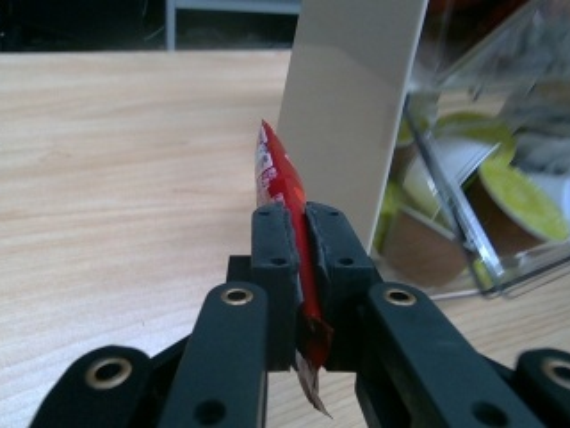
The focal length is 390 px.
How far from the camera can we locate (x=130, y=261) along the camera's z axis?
22.9 cm

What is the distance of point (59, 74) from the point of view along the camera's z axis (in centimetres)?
35.8

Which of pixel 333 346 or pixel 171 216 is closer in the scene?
pixel 333 346

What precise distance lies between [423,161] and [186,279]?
0.477 feet

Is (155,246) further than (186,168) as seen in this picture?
No

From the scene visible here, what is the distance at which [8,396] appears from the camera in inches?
6.51

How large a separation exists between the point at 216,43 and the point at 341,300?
2.19 metres

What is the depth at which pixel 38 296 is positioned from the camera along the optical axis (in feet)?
0.66

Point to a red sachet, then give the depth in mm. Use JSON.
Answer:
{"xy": [282, 182], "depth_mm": 128}

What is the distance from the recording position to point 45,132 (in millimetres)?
294

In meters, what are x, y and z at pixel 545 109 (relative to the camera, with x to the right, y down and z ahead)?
(0.184, -0.074, 0.287)

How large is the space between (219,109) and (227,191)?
11.6 centimetres

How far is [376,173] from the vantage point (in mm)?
194

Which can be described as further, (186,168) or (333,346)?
(186,168)

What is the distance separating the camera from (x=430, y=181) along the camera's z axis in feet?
0.57

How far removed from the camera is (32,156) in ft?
0.90

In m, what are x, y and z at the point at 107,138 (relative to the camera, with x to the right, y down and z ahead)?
(-0.145, -0.062, 0.305)

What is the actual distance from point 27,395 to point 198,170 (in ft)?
0.60
